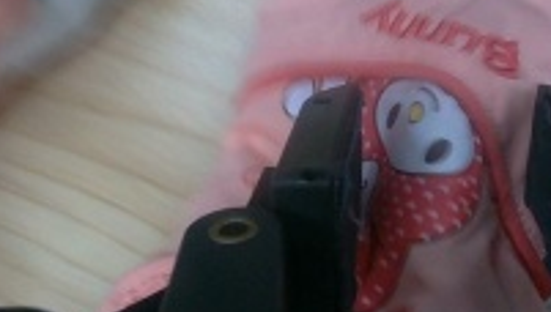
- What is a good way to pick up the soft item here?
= Pinch a loose fold of the fabric gently and lift it slowly so the stitching isn't pulled.
- I need to know which of the surface at (179, 20) and the surface at (423, 228) is farther from the camera.
= surface at (179, 20)
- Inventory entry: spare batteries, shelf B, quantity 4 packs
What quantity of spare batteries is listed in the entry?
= The entry lists 4 packs of spare batteries.
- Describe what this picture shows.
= A dark gripper is over a pink fabric item with the word "Bunny" and a white cartoon face in a red dotted hood, on a pale wood-grain surface.
- Please give distance of the point at (522, 42) from the surface at (324, 149). Measure in centimeters. Leave out the unit.
= 5.7
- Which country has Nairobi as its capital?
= Kenya
